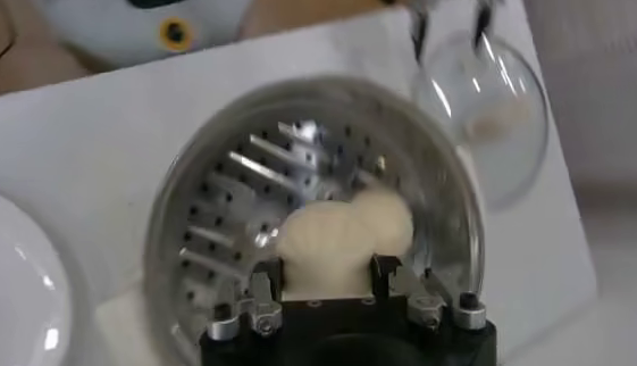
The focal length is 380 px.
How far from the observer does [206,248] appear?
0.341 m

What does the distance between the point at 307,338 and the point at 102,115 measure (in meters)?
0.420

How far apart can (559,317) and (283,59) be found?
0.664 metres

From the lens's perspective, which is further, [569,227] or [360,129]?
[569,227]

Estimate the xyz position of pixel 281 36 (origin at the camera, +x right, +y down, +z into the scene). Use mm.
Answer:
(-53, -205, 523)

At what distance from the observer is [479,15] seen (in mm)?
518

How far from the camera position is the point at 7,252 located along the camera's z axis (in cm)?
39.6

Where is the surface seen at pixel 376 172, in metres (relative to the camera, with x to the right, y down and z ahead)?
(0.062, -0.012, 0.405)

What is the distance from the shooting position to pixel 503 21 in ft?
2.126

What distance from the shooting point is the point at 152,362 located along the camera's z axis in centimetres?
28.2

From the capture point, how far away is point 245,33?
1.238 m

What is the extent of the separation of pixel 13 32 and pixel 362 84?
1136 mm

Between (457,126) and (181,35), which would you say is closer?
(457,126)

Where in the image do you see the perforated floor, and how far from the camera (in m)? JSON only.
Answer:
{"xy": [226, 242], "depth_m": 0.347}

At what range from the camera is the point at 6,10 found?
38.34 inches

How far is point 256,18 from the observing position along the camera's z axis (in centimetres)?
124.8

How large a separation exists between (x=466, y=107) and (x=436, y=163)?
291 millimetres

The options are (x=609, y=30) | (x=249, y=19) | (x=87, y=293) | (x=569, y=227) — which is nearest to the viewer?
(x=87, y=293)
